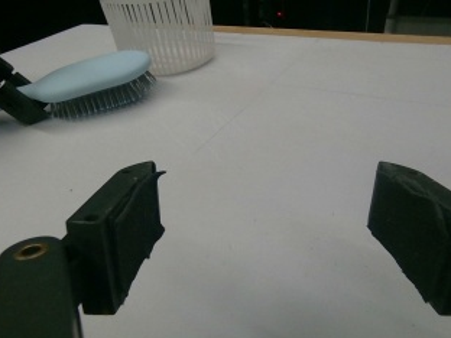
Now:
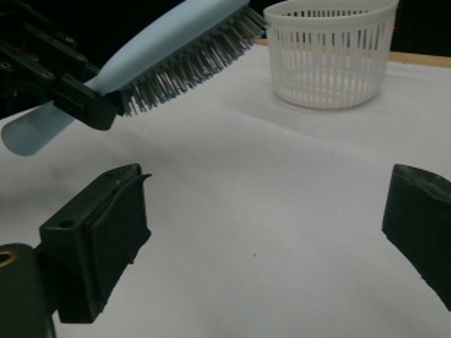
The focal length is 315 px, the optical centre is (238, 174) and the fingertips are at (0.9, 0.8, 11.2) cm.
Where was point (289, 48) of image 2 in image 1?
[126, 26]
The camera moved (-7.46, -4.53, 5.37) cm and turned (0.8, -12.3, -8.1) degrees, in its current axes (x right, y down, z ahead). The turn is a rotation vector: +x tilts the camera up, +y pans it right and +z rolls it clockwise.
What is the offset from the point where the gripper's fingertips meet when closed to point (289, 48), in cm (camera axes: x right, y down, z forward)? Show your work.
Match in image 1: (126, 26)
Lens distortion: small
With the camera's turn undone = (126, 26) rotated by (-0.8, 12.3, 8.1) degrees = (218, 29)
Parallax in x = 218 - 289 = -71 px
Pixels from centre = 218 - 238 = -20 px
Depth = (focal length · move right - pixels from centre · move ahead) / parallax = (315 · (-7.46) - (-20) · 5.37) / (-71) = (-2349.9 - (-107.4)) / (-71) = -2242.5 / (-71) = 31.6 cm
Right of the camera = (x - centre x) · depth / focal length = (289 - 238) · 31.6 / 315 = 5.1 cm
Down from the camera = (y - centre y) · depth / focal length = (48 - 174) · 31.6 / 315 = -12.6 cm
Offset = (right, down, depth) - fingertips = (5.1, -12.6, 31.6) - (0.9, 0.8, 11.2) = (4.2, -13.4, 20.4) cm
Between the fingers? no
